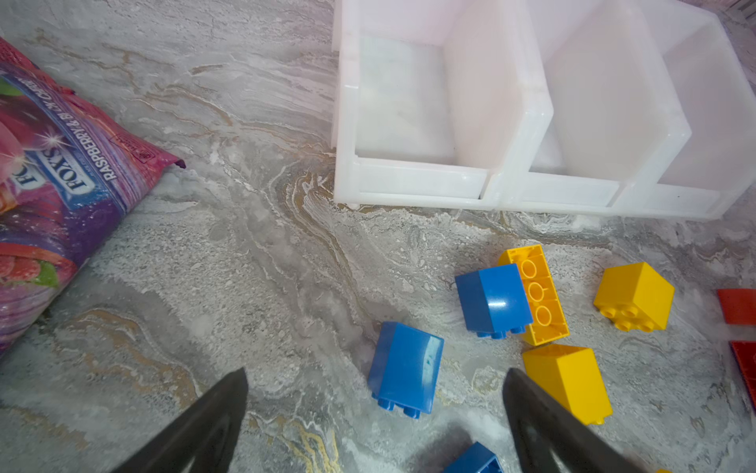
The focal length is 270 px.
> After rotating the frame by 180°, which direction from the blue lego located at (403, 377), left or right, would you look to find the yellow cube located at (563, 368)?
left
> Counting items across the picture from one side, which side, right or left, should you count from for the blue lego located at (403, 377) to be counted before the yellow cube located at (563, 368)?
left
